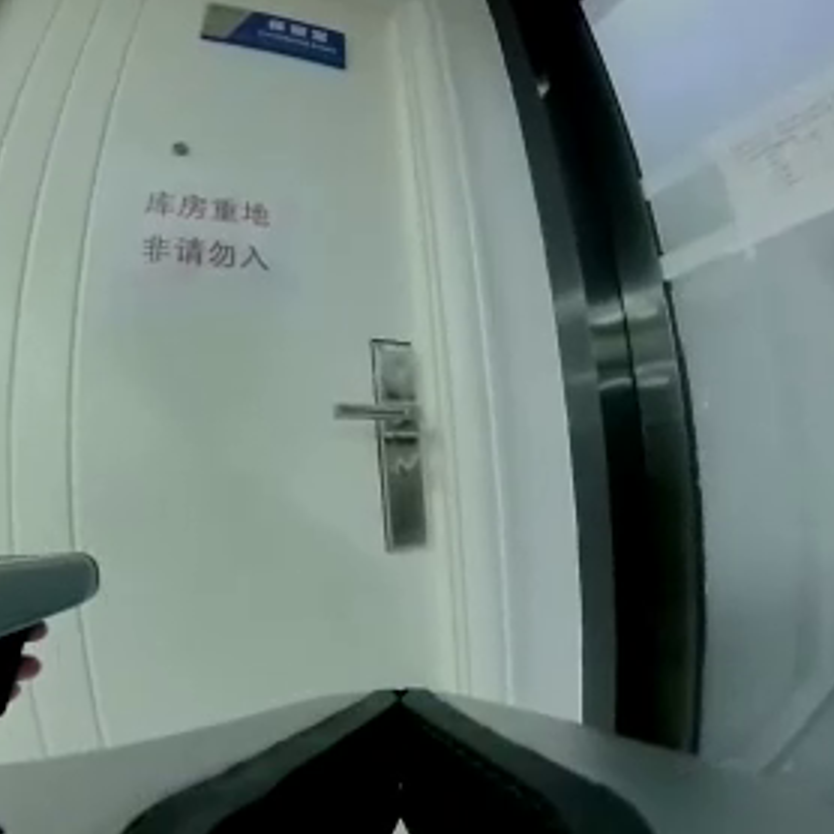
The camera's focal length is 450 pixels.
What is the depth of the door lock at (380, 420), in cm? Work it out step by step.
Physical span: about 33.3 cm
Edge pixels: (374, 340), (392, 549)
Span in pixels = sqrt((392 - 374)^2 + (549 - 340)^2) = 210 px
Depth = focal length * physical span / span in pixels = 450 * 33.3 / 210 = 71.4 cm
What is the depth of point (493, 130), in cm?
85.2
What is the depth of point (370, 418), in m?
0.63
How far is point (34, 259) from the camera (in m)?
0.49
